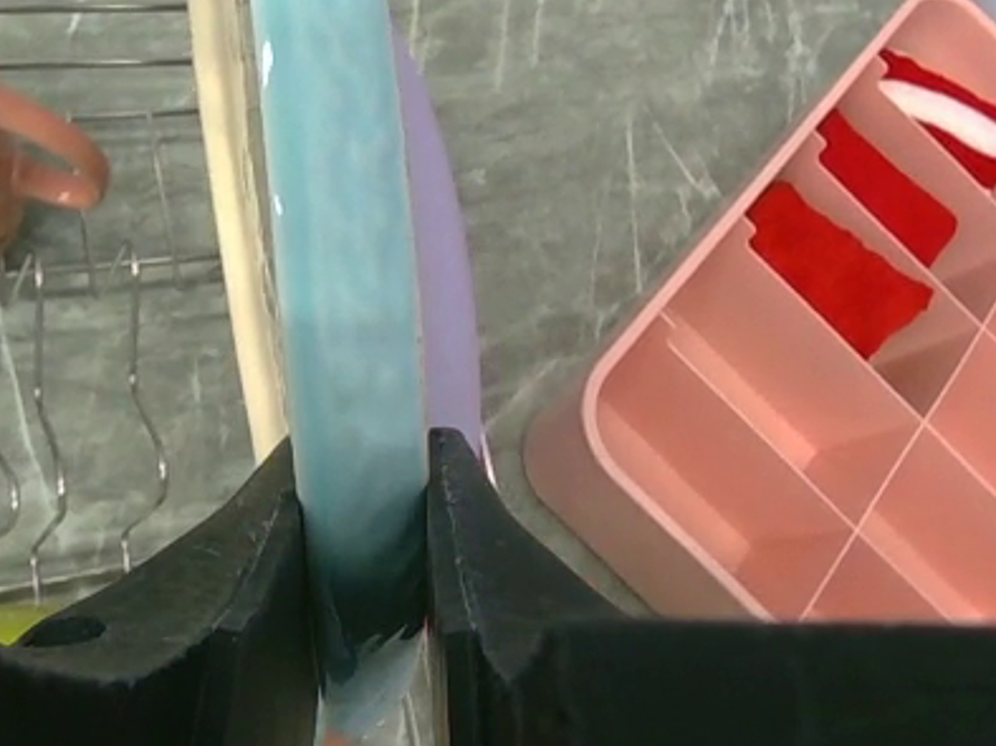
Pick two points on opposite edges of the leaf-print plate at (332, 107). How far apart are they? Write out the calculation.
Physical size ≈ 1.4 cm
Edges: (274, 235), (410, 220)
Size in pixels = √((410 − 274)² + (235 − 220)²) = 137 px
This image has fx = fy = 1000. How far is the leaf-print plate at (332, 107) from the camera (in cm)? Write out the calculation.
Depth = focal length × physical size ÷ size in pixels = 1000 × 1.4 ÷ 137 = 10.2 cm
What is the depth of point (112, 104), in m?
0.411
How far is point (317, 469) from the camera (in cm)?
10.9
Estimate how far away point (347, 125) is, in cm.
10.1
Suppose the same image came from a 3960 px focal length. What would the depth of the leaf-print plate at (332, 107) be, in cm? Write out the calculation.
Depth = focal length × physical size ÷ size in pixels = 3960 × 1.4 ÷ 137 = 40.5 cm
